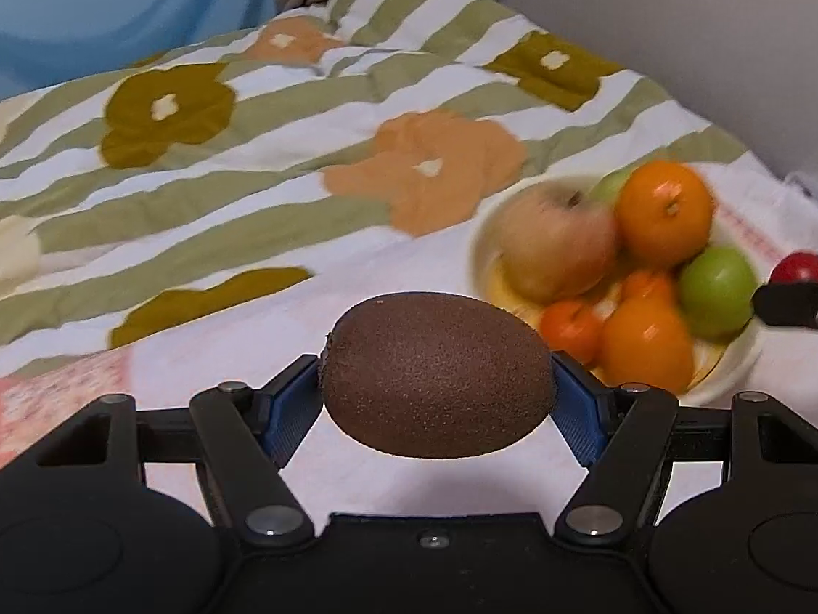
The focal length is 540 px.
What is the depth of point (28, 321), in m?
0.56
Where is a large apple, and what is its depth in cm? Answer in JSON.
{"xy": [554, 237], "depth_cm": 29.4}
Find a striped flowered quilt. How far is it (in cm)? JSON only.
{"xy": [91, 213], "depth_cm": 66.2}
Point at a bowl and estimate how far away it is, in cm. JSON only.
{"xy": [712, 365], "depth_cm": 29.2}
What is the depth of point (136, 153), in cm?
76.8
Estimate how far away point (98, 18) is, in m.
1.10
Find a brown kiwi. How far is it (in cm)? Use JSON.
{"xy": [422, 374], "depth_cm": 12.3}
